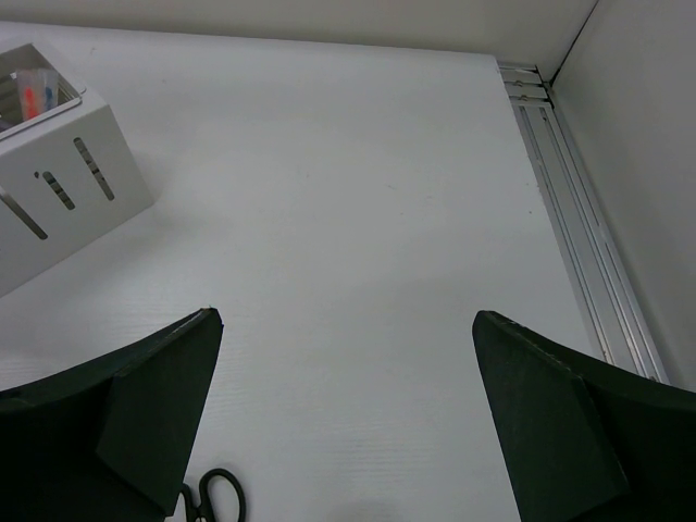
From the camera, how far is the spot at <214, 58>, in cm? I'd say 53 cm.
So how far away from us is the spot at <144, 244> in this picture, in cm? Close to 40 cm.
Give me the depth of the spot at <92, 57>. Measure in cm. 51 cm from the camera.
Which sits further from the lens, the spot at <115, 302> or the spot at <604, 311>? Farther: the spot at <604, 311>
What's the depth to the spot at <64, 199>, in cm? Looks like 34 cm.
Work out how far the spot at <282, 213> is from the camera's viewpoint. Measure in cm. Estimated at 43 cm.
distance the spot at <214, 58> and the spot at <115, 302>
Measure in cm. It's about 33 cm.
